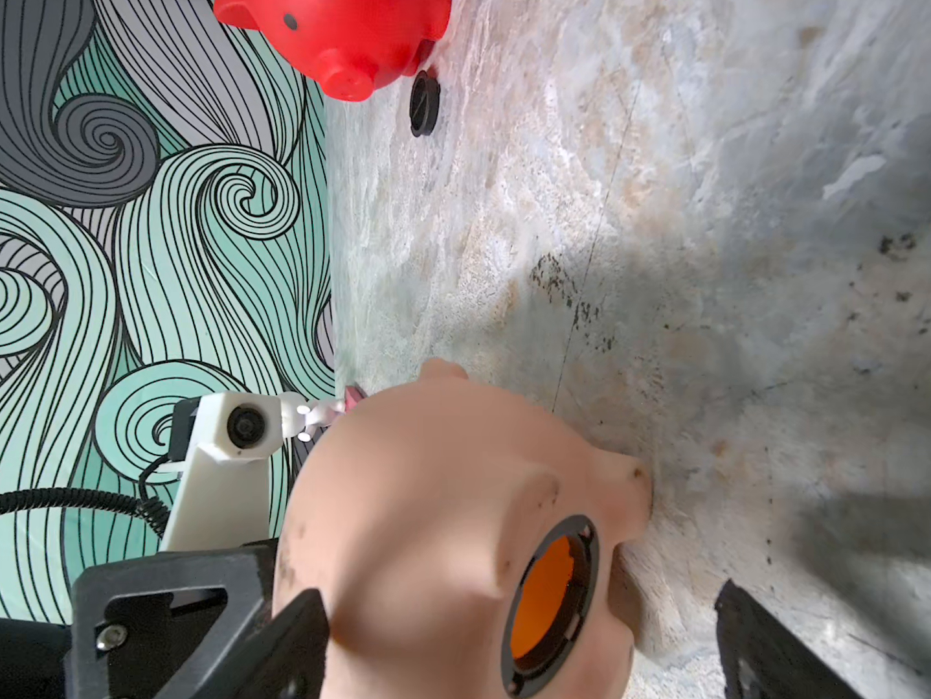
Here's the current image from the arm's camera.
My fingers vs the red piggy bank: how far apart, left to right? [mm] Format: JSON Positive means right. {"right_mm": -88}
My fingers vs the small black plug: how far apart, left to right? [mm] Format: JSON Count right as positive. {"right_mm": -59}
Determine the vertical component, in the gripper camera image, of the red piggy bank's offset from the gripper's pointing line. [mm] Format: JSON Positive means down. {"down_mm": -132}
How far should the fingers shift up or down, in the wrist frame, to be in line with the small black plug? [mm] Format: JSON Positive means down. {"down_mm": -102}
